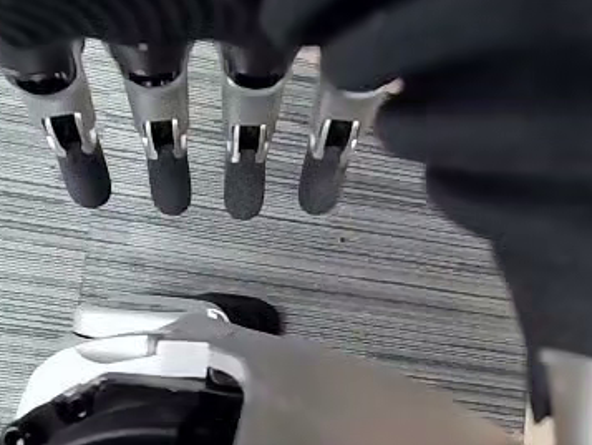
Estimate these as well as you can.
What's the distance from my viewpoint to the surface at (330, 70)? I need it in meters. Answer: 0.063 m
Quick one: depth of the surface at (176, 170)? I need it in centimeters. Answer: 18.0 cm
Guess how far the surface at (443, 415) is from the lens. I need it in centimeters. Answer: 8.9 cm
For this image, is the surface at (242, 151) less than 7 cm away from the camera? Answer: no
